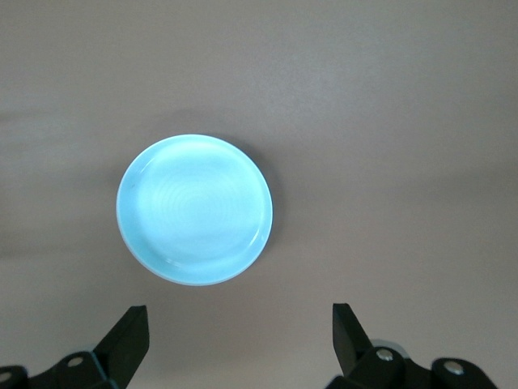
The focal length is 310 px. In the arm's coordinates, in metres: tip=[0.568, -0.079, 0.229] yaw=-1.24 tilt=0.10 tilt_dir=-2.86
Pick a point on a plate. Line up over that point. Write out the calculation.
Plate: pixel (195, 209)
Where the gripper would land: (251, 205)
Gap right in the image ≈ -0.068 m
Gap up in the image ≈ -0.004 m
Image right, in the arm's axes = (cos(yaw), sin(yaw)) = (cos(-1.24), sin(-1.24)) = (0.325, -0.946)
Image up, in the arm's axes = (-sin(yaw), cos(yaw)) = (0.946, 0.325)
Move = gap right × image right + gap up × image up = -0.068 × (0.325, -0.946) + (-0.004) × (0.946, 0.325) = (-0.026, 0.063) m
Goal = tip + move = (0.568, -0.079) + (-0.026, 0.063) = (0.542, -0.016) m
Distance to move = √((-0.026)² + 0.063²) = 0.068 m
Lined up to begin with (within 0.02 m)? 0.068 ≥ 0.02, so no
